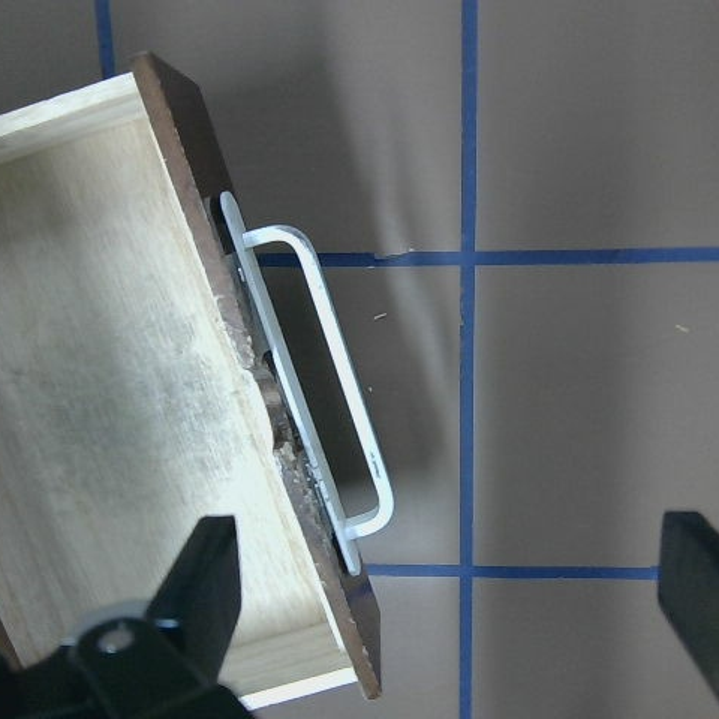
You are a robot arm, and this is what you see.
Distance from the claw tips to the handle at [351, 528] is estimated at 0.213 meters.
